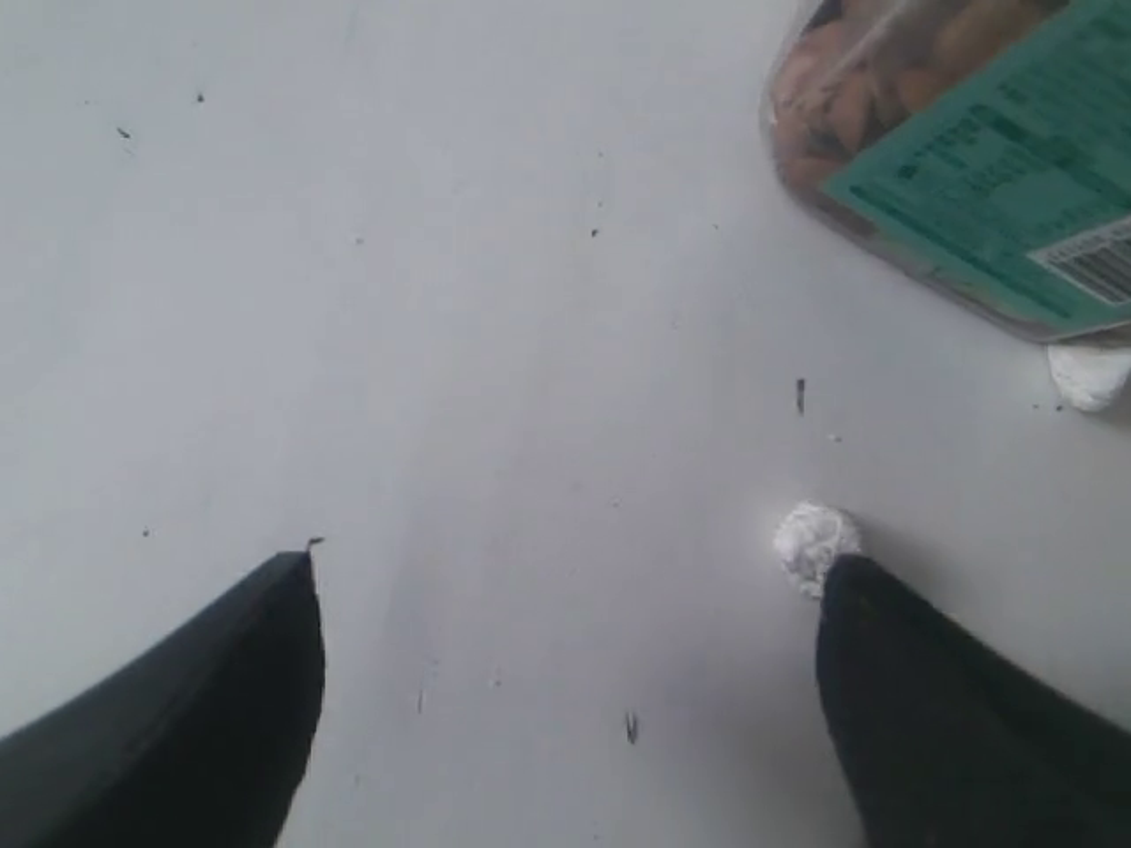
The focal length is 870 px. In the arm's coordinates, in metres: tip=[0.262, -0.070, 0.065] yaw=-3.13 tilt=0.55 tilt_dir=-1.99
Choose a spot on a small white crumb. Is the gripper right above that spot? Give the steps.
Small white crumb: at (815, 534)
Going straight down, the gripper lands at: (506, 584)
Error right in the image ≈ 0.060 m
Error up in the image ≈ 0.009 m
Image right, in the arm's axes = (cos(yaw), sin(yaw)) = (cos(-3.13), sin(-3.13)) = (-1.000, -0.012)
Image up, in the arm's axes = (-sin(yaw), cos(yaw)) = (0.012, -1.000)
Move = error right × image right + error up × image up = 0.060 × (-1.000, -0.012) + 0.009 × (0.012, -1.000) = (-0.060, -0.010) m
Goal = tip + move = (0.262, -0.070) + (-0.060, -0.010) = (0.202, -0.080) m
Length of the move = √((-0.060)² + (-0.010)²) = 0.061 m
Lined up (within 0.02 m)? 0.061 ≥ 0.02, so no
